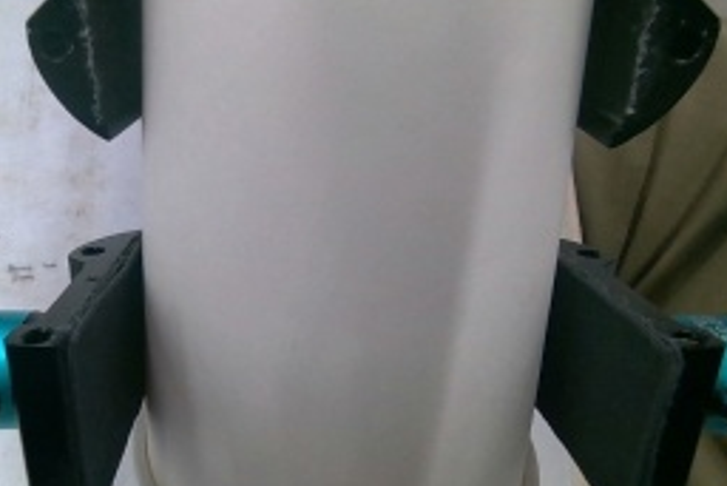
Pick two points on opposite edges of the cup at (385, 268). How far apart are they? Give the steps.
Real size ≈ 4.9 cm
Edge pixels: (145, 266), (551, 271)
Size in the image = √((551 - 145)² + (271 - 266)²) = 406 px
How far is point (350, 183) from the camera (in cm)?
6.1
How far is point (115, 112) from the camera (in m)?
0.07
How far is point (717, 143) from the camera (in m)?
0.27
